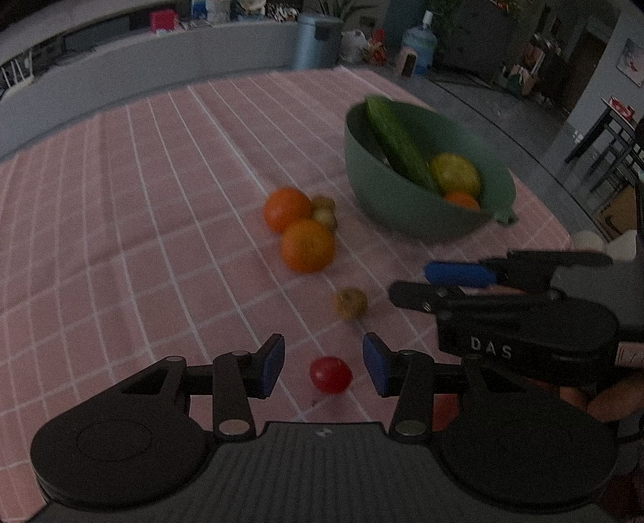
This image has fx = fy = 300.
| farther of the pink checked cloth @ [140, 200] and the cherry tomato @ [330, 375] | The pink checked cloth. |
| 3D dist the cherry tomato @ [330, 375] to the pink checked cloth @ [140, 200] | 252 millimetres. |
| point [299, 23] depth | 1169 millimetres. |
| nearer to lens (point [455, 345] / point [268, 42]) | Point [455, 345]. |
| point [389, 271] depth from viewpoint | 271 millimetres. |
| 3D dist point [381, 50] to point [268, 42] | 942 millimetres. |
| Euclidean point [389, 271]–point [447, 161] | 152 millimetres. |
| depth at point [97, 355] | 176 millimetres. |
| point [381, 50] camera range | 1788 millimetres. |
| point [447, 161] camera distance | 304 millimetres. |
